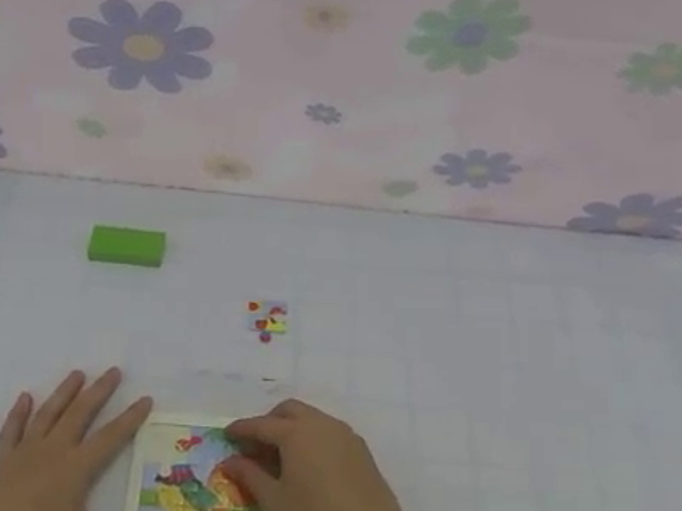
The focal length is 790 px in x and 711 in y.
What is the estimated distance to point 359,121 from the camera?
1.924ft

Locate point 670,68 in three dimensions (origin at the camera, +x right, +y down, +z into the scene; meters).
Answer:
(0.207, -0.134, 0.540)

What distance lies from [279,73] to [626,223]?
1.154 feet

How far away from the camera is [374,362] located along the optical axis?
62.8 centimetres

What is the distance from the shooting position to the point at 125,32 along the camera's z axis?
0.51 meters

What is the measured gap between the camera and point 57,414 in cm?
54.0

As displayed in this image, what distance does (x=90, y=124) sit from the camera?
2.007ft

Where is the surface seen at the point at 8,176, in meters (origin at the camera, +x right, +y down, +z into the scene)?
(-0.293, -0.077, 0.663)

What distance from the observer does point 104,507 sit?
1.709 ft

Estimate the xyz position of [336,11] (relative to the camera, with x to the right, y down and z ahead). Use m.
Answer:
(-0.003, -0.167, 0.486)

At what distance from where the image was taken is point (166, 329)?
2.008 ft

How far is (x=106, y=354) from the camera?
0.59 m

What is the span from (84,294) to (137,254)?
0.06 metres

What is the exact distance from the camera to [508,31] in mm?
502
